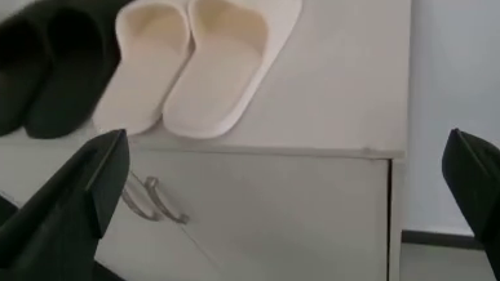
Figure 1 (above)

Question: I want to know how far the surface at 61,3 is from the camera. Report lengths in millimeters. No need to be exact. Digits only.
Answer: 549

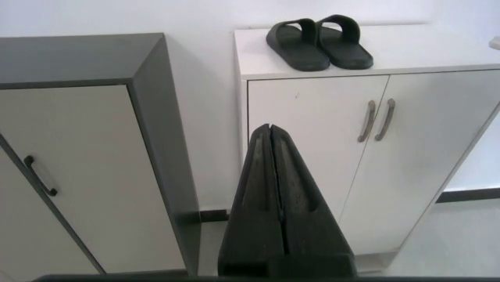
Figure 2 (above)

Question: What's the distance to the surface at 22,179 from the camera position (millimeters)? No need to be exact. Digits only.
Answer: 454

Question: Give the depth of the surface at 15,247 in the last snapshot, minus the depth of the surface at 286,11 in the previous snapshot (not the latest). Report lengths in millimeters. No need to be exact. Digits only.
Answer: 100

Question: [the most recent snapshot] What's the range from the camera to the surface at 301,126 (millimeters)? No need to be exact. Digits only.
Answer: 436

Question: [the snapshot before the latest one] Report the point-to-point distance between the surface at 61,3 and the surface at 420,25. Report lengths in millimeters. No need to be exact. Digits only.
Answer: 448

